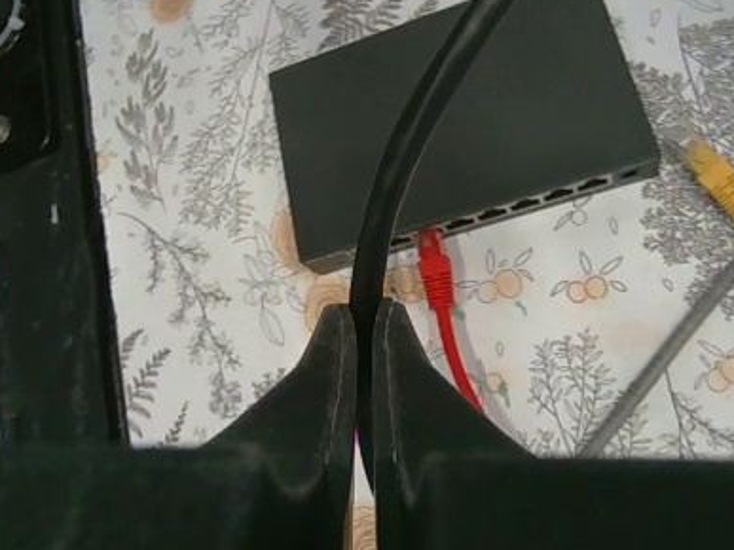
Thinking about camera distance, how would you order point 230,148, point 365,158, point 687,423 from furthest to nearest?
point 230,148
point 365,158
point 687,423

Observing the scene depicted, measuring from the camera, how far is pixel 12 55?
1.465 feet

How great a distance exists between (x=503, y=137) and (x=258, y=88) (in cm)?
14.4

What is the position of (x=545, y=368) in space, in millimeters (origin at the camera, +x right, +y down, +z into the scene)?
(74, 39, 312)

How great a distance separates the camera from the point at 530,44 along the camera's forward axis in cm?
31.9

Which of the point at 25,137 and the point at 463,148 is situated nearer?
the point at 463,148

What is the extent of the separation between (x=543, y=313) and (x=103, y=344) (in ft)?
0.731

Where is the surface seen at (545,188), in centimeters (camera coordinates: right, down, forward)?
(7.3, -3.6, 30.4)

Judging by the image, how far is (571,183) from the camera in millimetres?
301

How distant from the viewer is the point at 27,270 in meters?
0.414

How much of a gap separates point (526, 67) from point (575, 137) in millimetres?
40

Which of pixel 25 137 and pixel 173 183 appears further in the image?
pixel 25 137

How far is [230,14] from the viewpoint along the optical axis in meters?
0.408

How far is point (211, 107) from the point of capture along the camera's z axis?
0.398 metres

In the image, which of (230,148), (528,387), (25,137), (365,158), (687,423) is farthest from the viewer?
(25,137)

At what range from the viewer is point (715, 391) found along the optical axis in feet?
0.950

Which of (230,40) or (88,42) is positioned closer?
(230,40)

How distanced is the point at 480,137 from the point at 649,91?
0.261ft

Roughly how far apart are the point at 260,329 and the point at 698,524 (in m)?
0.332

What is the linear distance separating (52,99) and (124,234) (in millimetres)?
106

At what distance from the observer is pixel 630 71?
0.328m

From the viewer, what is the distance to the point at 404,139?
5.14 inches

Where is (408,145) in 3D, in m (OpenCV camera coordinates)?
(0.007, -0.023, 0.131)
